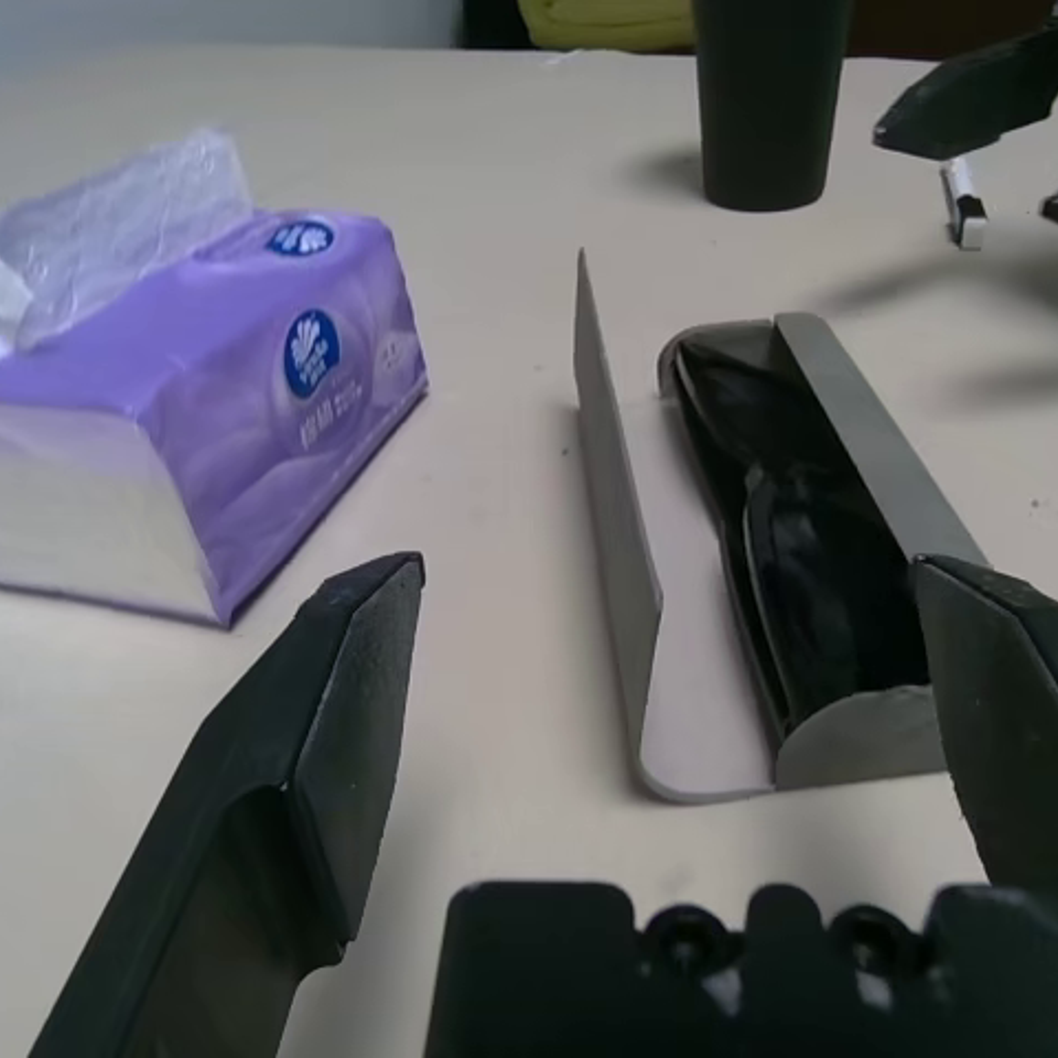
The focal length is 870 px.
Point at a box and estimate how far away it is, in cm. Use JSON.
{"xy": [137, 463], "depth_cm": 18.8}
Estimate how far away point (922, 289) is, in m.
0.34
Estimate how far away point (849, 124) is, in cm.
53.0
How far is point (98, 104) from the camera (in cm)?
75.0
